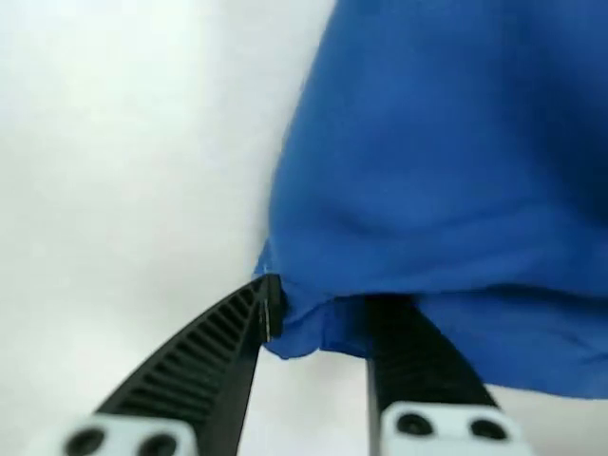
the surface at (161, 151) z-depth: 14.1 cm
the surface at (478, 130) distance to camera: 12.5 cm
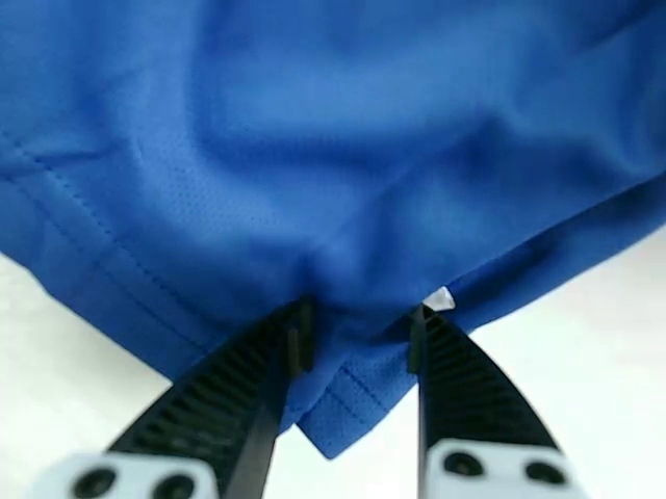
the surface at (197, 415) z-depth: 8.8 cm
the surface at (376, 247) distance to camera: 13.2 cm
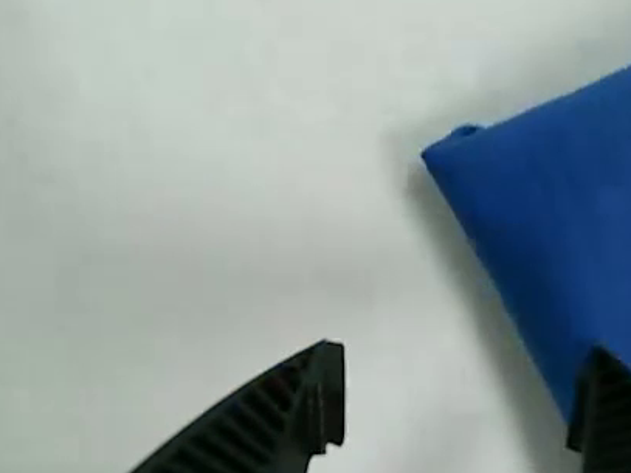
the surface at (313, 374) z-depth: 11.9 cm
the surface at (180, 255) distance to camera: 18.0 cm
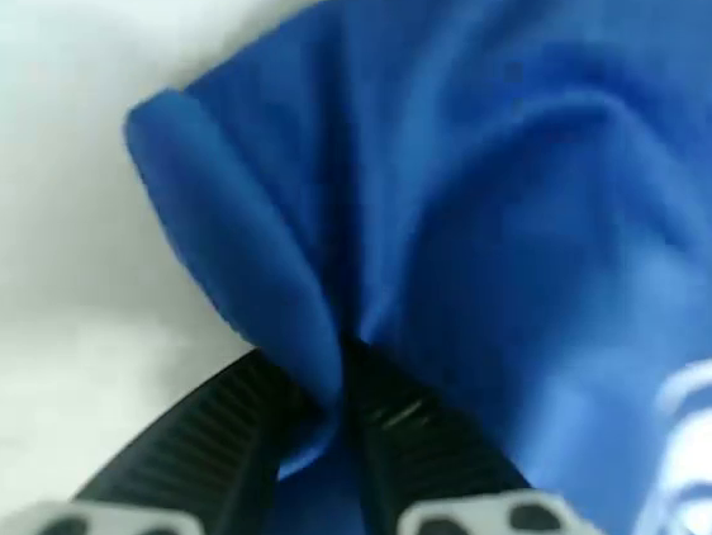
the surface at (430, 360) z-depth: 13.2 cm
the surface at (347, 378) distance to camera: 11.6 cm
